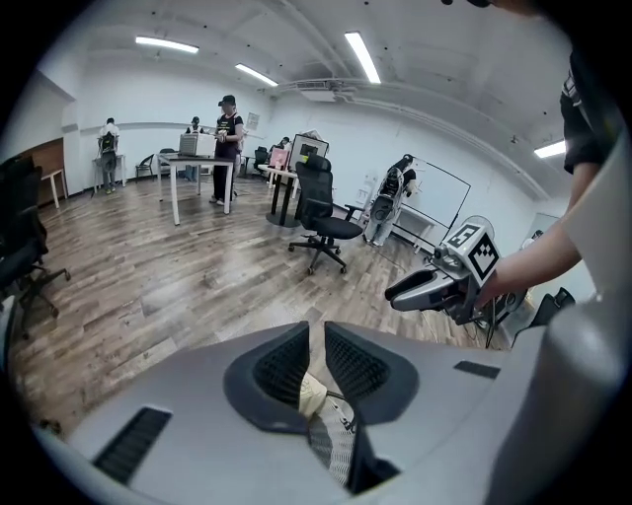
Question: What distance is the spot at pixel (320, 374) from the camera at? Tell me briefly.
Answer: 2.2 ft.

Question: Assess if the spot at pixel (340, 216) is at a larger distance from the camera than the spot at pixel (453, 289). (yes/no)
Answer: yes

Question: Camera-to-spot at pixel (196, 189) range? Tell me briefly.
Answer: Depth: 7.8 ft.

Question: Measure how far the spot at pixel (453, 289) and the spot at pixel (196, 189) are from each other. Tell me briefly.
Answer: Best guess: 12.1 ft.

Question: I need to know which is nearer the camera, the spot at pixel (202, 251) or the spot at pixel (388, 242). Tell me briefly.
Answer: the spot at pixel (202, 251)

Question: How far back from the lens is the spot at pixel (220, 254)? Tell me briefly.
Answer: 4.0 ft from the camera.

